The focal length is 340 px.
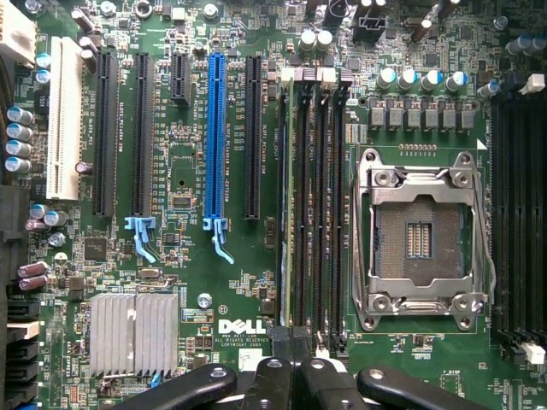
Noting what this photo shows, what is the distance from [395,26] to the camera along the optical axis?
197mm

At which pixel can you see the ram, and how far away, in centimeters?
(282,213), 19.0 centimeters

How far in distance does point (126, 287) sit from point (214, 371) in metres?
0.118

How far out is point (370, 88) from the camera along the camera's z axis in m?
0.195

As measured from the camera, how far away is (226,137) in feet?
0.628

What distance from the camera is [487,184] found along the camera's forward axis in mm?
196

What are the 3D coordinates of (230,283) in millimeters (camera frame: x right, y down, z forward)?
(-24, 42, 190)

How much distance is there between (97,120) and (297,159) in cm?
11.3

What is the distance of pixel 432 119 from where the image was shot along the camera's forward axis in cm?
19.0

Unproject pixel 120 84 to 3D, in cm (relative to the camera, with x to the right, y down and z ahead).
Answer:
(-8.7, -7.1, 19.0)

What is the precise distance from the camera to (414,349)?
19.2cm

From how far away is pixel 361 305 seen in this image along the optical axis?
0.620ft

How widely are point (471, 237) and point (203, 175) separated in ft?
0.517

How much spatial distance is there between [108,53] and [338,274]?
0.175m

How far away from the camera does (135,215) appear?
182 mm

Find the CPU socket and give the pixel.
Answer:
[420,236]
